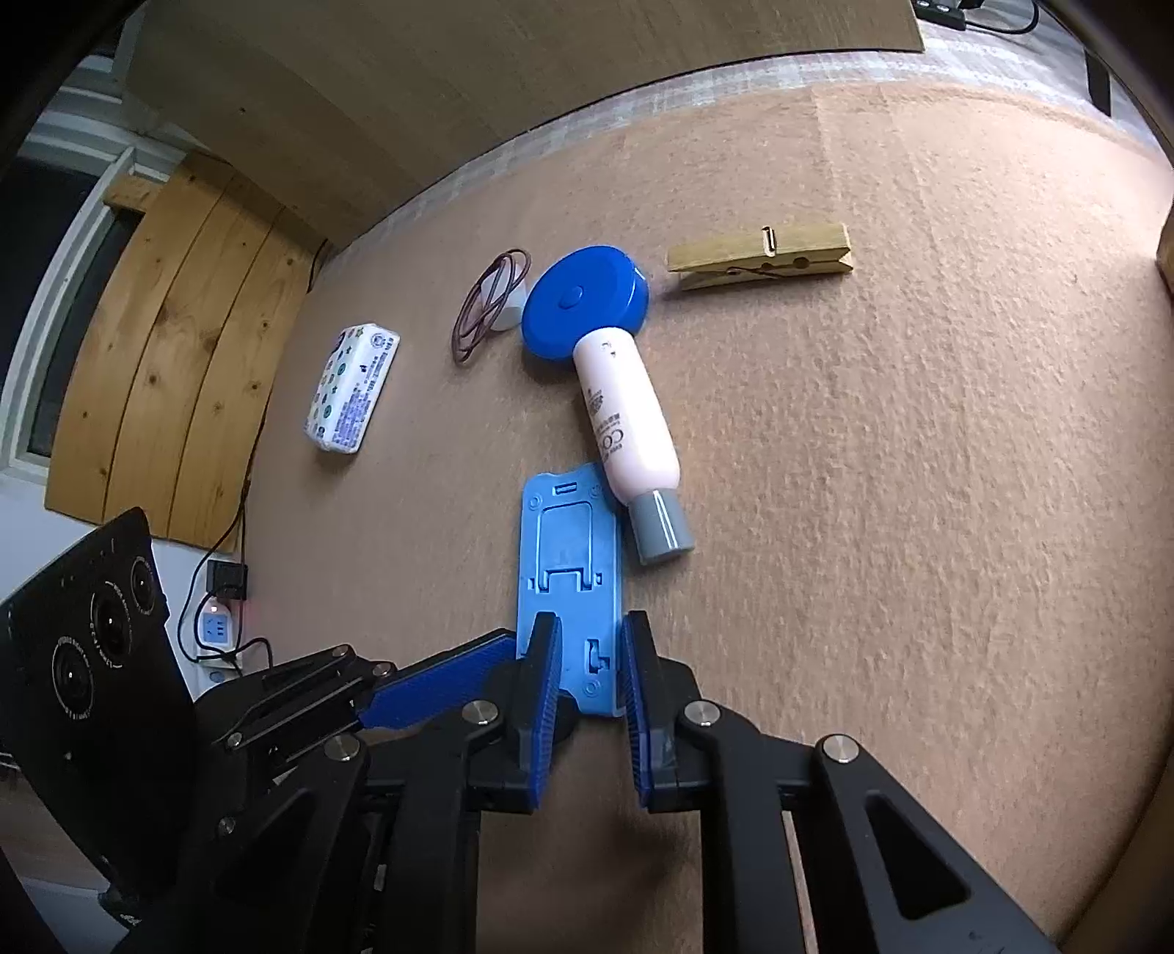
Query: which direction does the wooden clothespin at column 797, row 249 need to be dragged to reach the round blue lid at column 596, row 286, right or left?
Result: left
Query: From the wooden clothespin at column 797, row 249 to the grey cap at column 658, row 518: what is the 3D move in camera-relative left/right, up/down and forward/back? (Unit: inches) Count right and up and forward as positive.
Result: [-1.7, -3.1, +0.4]
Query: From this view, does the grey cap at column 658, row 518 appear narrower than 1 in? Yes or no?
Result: Yes.
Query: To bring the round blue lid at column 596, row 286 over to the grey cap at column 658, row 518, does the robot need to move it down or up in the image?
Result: down
